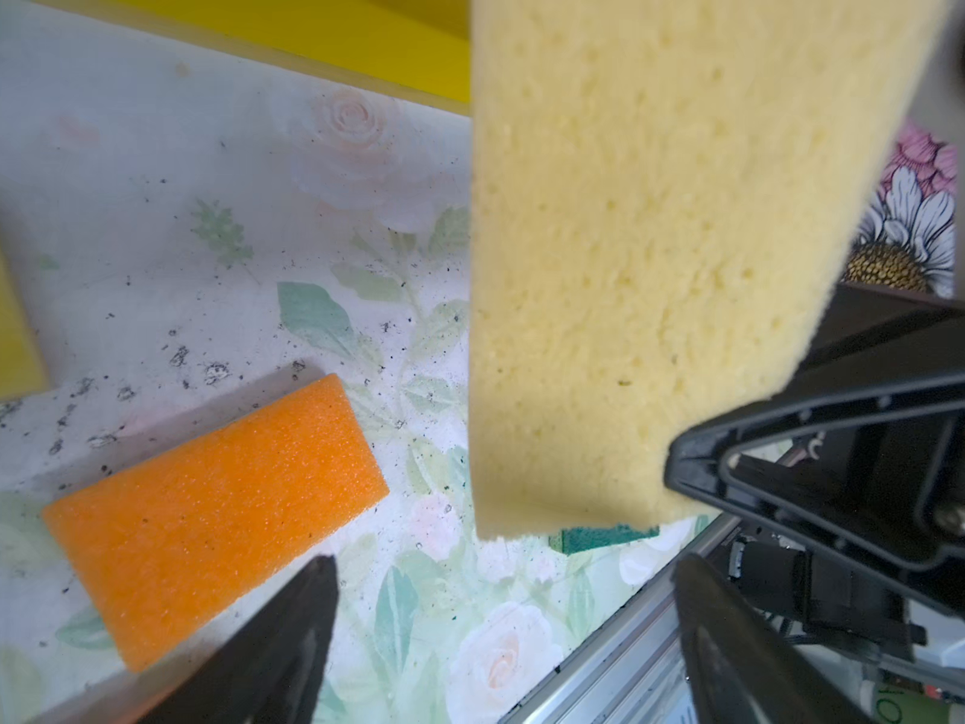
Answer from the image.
From the camera's view, which side of the cream rectangular foam sponge located at 686,129 should I push, right or left, to slide it away from the orange sponge located at 195,523?
Answer:
Left.
For a person facing the camera, which one is on their left, the orange sponge located at 195,523 or the cream rectangular foam sponge located at 686,129?
Answer:
The cream rectangular foam sponge.
If you scatter-plot the objects' pixel coordinates on matplotlib's default y-up axes without inverting them, which of the orange sponge located at 195,523 or the cream rectangular foam sponge located at 686,129 is plotted lower?
Answer:
The cream rectangular foam sponge.
